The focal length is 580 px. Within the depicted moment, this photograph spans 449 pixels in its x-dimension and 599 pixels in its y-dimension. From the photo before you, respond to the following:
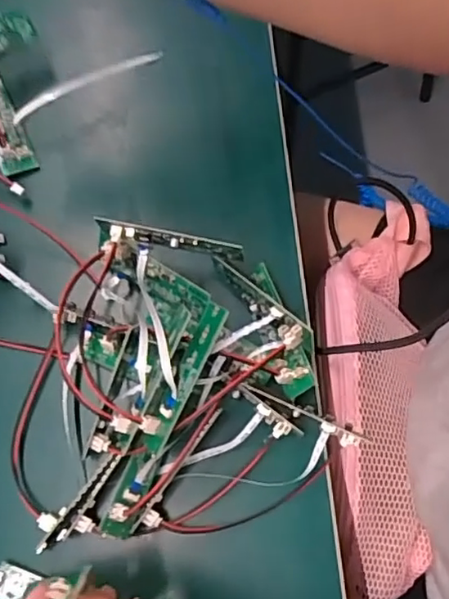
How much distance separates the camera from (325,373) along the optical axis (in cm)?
38.4

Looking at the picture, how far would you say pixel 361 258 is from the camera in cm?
46.7

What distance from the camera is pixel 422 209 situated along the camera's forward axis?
0.453 m

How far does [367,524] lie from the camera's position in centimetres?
36.4

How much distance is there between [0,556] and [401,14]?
14.56 inches

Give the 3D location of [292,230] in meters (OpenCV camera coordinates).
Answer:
(0.046, -0.040, 0.376)

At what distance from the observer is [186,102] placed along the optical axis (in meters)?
0.415

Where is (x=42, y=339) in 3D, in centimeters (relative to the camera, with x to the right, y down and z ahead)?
(-11.2, 2.9, 37.9)

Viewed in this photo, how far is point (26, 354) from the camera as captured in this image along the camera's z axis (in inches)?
14.09

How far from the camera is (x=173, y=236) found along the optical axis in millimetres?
335

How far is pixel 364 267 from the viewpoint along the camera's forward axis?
46.4 cm

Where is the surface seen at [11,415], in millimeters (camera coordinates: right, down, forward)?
(-123, 72, 349)

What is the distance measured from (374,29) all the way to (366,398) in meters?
0.219

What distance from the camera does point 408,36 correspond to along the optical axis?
337 millimetres
